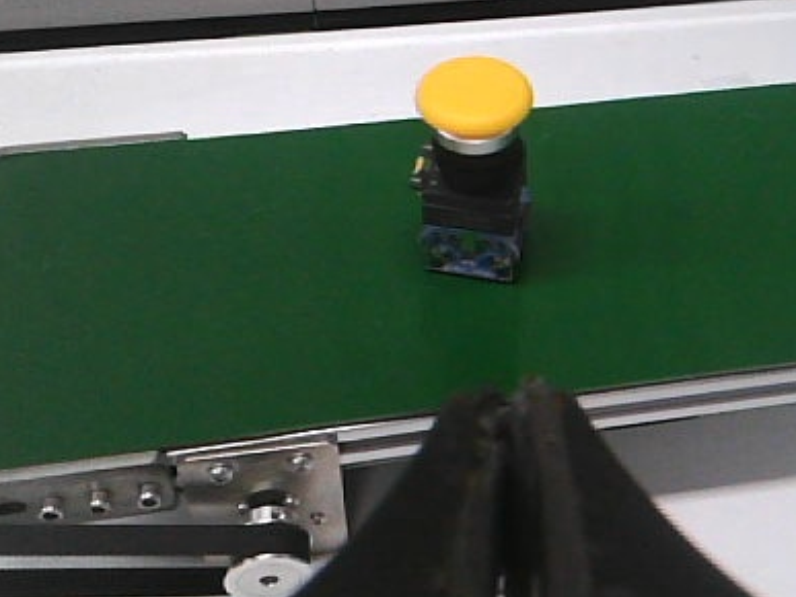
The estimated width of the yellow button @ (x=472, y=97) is 3.6 centimetres.
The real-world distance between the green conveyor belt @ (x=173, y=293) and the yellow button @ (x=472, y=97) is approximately 13.1 centimetres.
